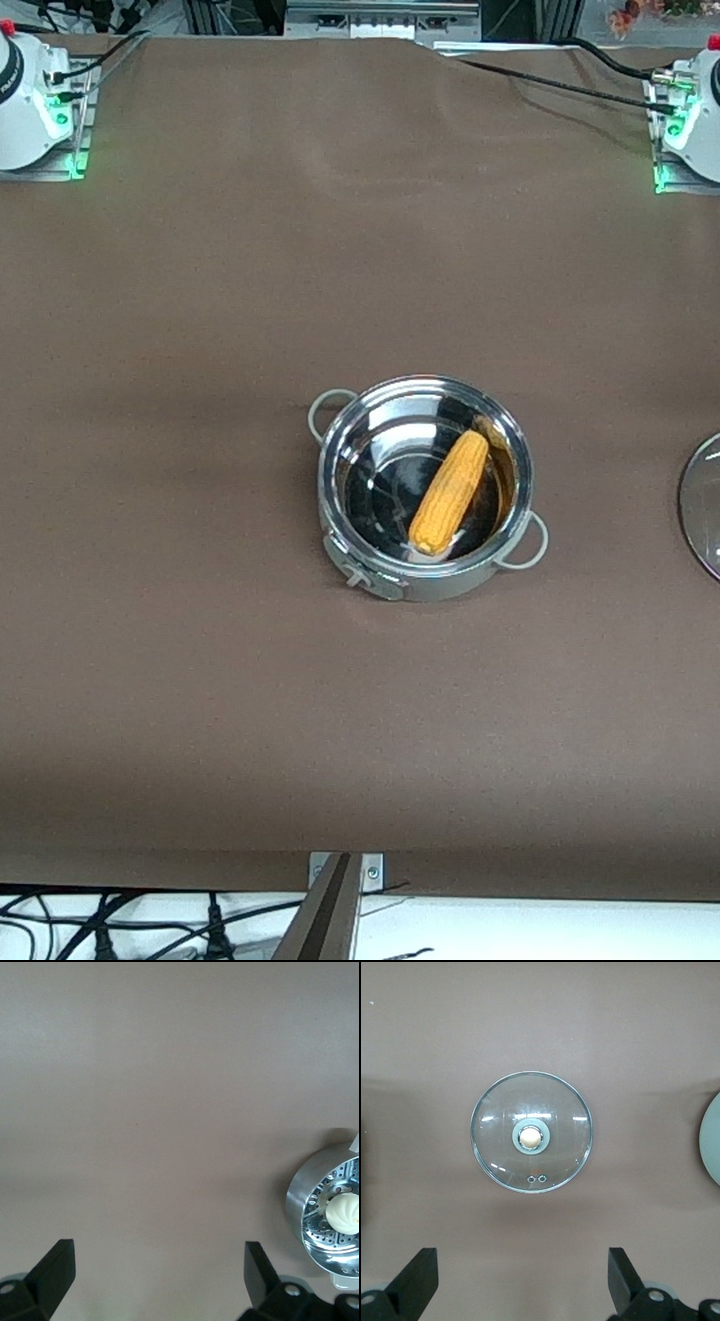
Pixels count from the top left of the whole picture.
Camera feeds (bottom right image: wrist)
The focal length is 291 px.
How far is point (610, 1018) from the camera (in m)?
0.539
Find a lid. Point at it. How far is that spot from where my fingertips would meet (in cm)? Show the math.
Where the fingertips would meet: pixel (523, 1254), depth ≈ 16.4 cm
Lid: pixel (530, 1133), depth ≈ 51.3 cm
Ahead = object depth - fingertip depth = 51.3 - 16.4 = 34.9 cm
Right of the fingertips ≈ -0.9 cm
Down from the fingertips ≈ -8.2 cm
Straight-line distance = √(ahead² + right² + down²) = √(34.9² + (-0.9)² + (-8.2)²) = 35.9 cm
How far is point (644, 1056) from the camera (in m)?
0.548
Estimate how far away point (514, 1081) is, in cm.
55.7
